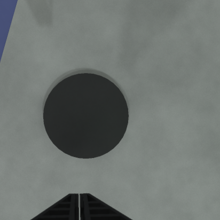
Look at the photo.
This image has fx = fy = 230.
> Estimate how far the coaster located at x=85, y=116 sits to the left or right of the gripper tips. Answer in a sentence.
I need to move sideways to line up with the coaster, and the move is 0.8 cm right.
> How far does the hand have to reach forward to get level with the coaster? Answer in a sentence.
Projected onto the approach axis, the distance from the fingertips to the coaster comes to 9.3 cm.
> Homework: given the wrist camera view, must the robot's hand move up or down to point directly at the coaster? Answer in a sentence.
In the camera picture, the vertical way to aim at the coaster is up.
